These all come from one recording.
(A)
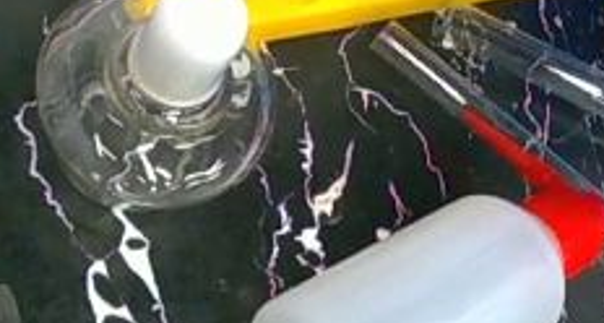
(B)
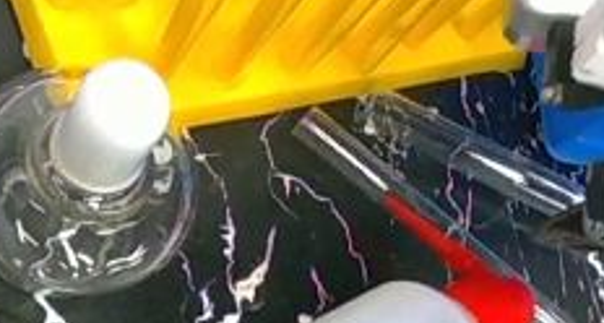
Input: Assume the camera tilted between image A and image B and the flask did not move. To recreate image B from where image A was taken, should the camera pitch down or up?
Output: up
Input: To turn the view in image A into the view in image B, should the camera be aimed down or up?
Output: up
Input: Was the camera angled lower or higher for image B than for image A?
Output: higher
